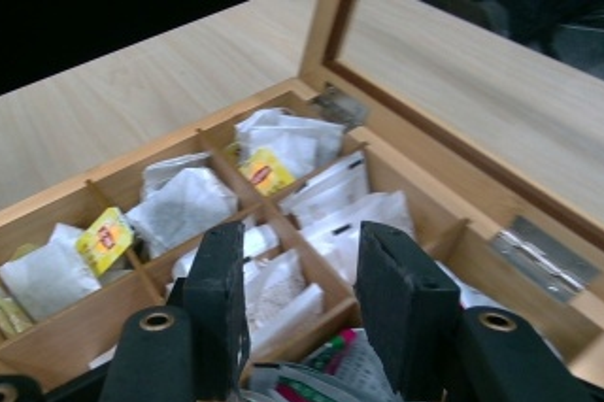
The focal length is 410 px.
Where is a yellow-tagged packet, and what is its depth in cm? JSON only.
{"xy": [106, 240], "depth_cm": 19.9}
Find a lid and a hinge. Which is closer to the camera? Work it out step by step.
Lid: pixel (561, 134), depth ≈ 33.6 cm
Hinge: pixel (553, 267), depth ≈ 17.8 cm
Compare the depths: 17.8 < 33.6
Answer: hinge
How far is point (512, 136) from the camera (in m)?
0.338
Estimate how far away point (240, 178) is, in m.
0.224
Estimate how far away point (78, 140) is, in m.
0.364
